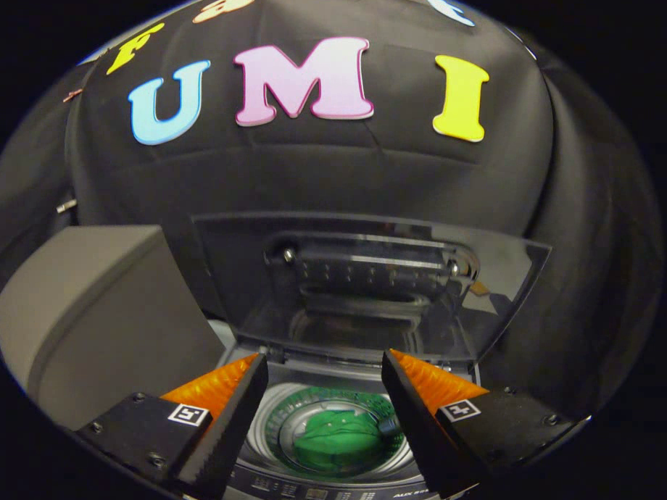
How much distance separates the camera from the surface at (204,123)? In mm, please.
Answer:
I'd say 591 millimetres.
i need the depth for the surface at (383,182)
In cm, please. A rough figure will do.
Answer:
67 centimetres from the camera.
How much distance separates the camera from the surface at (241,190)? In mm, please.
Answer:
Looks like 725 millimetres.
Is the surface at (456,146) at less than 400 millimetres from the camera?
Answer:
No
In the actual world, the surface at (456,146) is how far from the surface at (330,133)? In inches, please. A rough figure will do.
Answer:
Somewhere around 15 inches.
